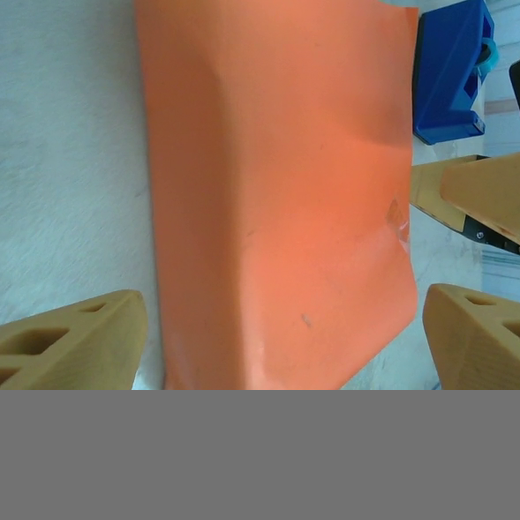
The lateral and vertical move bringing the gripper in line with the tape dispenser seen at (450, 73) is 7 inches right and 0 inches up.
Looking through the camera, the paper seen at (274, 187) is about 5 inches away.
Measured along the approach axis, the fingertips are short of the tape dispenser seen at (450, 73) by 12 inches.
